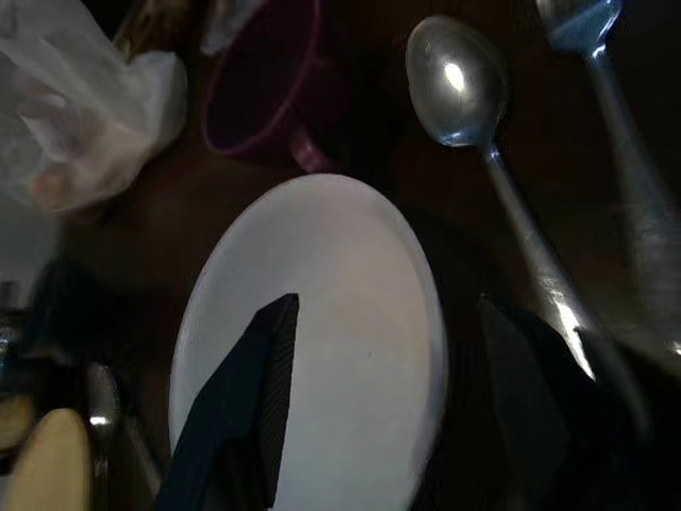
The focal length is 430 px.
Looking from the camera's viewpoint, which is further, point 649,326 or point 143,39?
point 143,39

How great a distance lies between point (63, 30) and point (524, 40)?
0.43 m

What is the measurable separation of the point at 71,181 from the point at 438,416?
0.49m

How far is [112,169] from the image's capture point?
17.88 inches

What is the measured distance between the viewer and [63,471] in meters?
0.35

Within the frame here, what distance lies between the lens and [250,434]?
0.07m

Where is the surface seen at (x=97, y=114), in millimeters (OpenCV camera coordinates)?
(-239, -133, 426)

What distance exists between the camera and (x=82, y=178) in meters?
0.46

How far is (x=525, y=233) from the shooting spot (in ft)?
0.50

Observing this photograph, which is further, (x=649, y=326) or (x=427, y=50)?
(x=427, y=50)

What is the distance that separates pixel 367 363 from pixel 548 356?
0.10 metres

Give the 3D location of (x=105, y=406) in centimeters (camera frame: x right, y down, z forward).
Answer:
(-19.6, 13.2, 36.2)

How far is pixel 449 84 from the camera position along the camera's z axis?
16.3cm

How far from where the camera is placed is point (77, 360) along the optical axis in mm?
397

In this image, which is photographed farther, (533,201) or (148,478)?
(148,478)

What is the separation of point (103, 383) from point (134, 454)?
83 millimetres

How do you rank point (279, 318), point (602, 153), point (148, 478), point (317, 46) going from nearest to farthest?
point (279, 318)
point (602, 153)
point (317, 46)
point (148, 478)

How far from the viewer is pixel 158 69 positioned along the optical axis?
1.401ft

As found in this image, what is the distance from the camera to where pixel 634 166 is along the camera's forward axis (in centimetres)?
13.3

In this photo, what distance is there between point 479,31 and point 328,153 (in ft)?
0.30

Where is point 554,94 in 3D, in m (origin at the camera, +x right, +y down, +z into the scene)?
(0.081, -0.058, 0.160)

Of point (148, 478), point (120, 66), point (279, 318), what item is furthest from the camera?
point (120, 66)

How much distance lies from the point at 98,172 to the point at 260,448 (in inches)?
18.45
